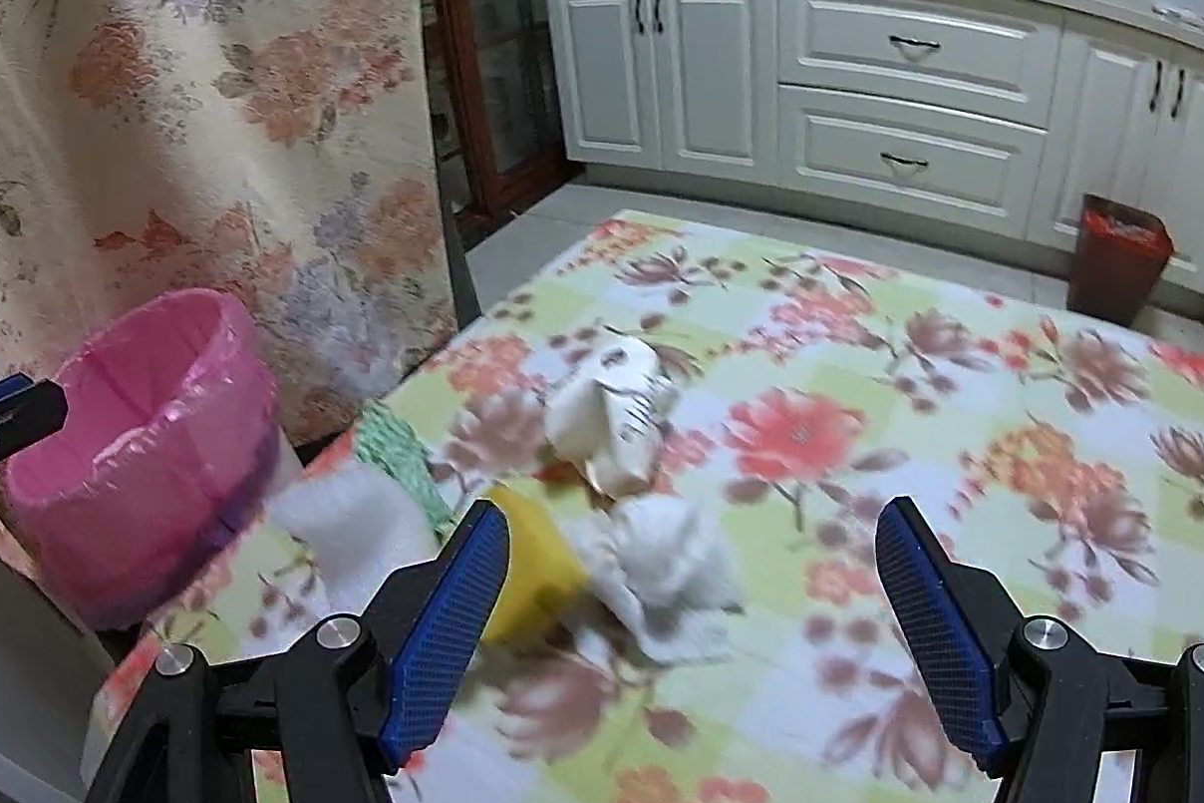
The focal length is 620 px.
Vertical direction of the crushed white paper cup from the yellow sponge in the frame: up
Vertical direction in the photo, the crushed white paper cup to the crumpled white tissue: down.
